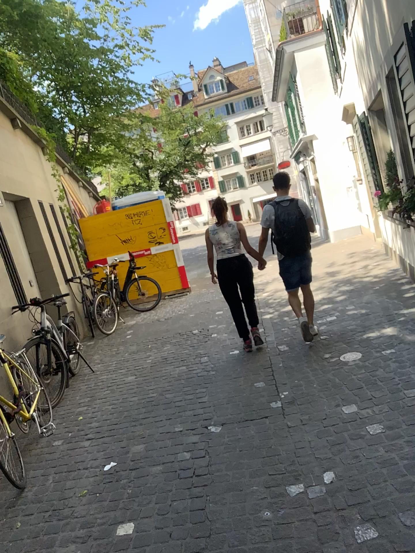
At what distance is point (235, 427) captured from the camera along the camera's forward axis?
329cm

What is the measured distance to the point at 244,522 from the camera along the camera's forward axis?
7.38ft

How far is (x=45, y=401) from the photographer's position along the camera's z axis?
4520 millimetres

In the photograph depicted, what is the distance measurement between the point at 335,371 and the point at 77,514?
225cm

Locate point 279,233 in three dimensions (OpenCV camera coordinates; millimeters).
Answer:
(693, -408, 4555)

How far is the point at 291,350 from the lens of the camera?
4.68 metres

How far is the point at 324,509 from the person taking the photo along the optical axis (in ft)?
7.31

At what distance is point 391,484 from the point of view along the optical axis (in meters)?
2.27

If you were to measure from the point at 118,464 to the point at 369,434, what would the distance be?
1616mm

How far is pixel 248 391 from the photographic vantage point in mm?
3922

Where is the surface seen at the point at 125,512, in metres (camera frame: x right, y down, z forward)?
(-0.45, 1.29, 2.52)

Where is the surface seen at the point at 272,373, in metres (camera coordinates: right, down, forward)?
(0.58, 0.90, 4.20)

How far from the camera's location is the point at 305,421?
10.3ft

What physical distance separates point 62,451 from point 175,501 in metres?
1.32

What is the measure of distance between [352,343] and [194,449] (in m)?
2.01

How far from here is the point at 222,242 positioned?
484 cm
